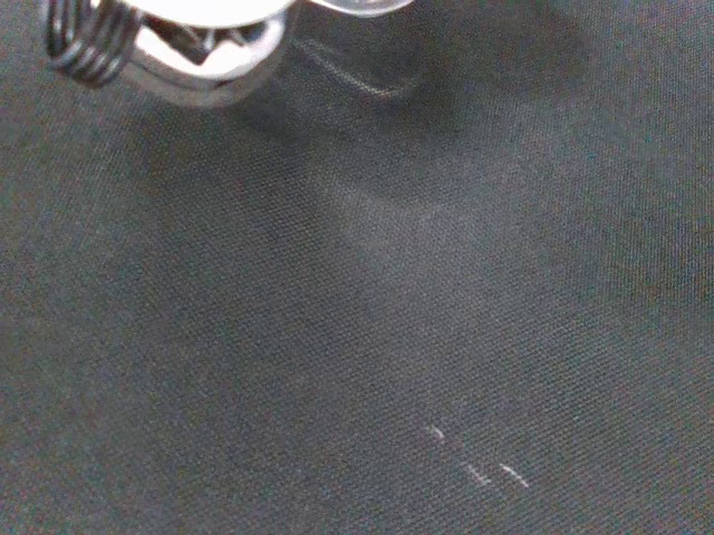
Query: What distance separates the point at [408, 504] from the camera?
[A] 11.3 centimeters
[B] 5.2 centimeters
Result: [A]
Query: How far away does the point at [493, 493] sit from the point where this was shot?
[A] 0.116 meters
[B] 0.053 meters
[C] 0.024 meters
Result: [A]
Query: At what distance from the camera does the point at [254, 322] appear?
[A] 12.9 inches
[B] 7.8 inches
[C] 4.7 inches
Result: [C]
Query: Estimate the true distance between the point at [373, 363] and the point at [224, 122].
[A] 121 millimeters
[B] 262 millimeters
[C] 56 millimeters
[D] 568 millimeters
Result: [C]
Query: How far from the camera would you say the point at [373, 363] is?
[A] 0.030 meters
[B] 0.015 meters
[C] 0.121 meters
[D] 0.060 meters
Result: [C]
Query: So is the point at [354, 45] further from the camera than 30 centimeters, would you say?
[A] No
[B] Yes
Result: [A]
